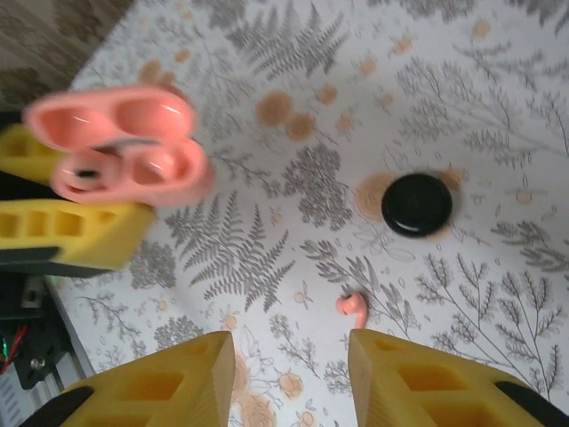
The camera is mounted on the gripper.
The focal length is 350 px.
Give the depth of the black disc at (x=417, y=203) relative to the camera. Report lengths in cm. -> The distance from the camera to the black disc at (x=417, y=203) is 24.6cm.
What's the distance from my viewpoint to the surface at (x=380, y=286) in cm? -> In this image, the depth of the surface at (x=380, y=286) is roughly 25.9cm.
Which object lies further away from the lens, the surface at (x=203, y=202) or the surface at (x=29, y=135)? -> Given the surface at (x=203, y=202) and the surface at (x=29, y=135), the farther one from the lens is the surface at (x=203, y=202).
How far is the surface at (x=489, y=125) from me, looking through this camera in cm? -> The distance between the camera and the surface at (x=489, y=125) comes out to 26.0cm.
camera to the surface at (x=335, y=375) distance pls
Report lengths in cm. -> In this image, the depth of the surface at (x=335, y=375) is roughly 25.4cm.
